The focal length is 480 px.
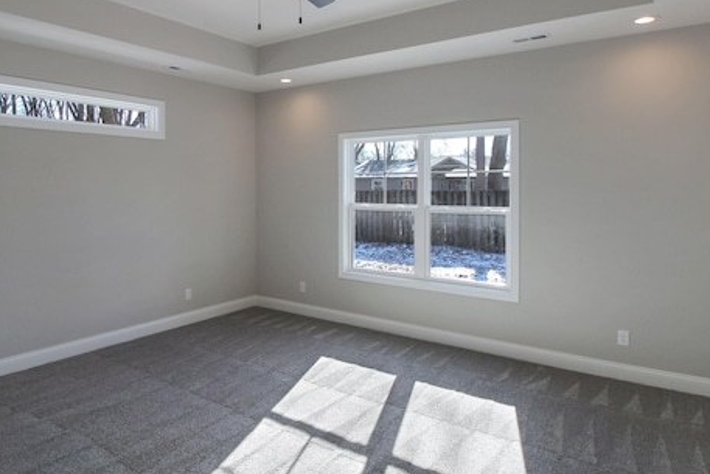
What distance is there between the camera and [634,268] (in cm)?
385

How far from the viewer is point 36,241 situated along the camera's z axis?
3.85m

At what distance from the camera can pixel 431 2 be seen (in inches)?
149

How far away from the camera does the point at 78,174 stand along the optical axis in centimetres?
410

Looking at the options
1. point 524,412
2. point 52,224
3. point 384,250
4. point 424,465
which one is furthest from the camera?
point 384,250

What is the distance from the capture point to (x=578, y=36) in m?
3.78

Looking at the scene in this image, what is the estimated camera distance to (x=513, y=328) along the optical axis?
4373 millimetres

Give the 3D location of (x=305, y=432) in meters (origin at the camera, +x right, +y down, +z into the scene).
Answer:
(-0.31, 1.20, 2.96)

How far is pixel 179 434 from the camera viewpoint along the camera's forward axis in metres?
2.88

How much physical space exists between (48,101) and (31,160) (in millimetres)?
553

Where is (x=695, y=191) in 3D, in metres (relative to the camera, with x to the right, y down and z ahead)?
(2.41, -0.33, 3.62)

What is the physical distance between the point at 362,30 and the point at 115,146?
8.35ft

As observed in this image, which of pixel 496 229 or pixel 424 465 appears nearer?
pixel 424 465

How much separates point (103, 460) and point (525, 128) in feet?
12.9

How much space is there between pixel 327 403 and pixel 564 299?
2.17 metres

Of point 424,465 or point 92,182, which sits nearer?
point 424,465

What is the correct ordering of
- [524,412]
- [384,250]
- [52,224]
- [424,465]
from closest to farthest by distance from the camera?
[424,465] < [524,412] < [52,224] < [384,250]

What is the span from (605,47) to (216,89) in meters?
3.81

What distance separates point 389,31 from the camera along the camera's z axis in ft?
13.4

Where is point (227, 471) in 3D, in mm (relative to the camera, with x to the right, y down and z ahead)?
(-680, 1239, 2518)

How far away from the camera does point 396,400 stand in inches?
136

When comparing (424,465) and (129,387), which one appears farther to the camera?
(129,387)

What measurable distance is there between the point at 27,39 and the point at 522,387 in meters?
4.70
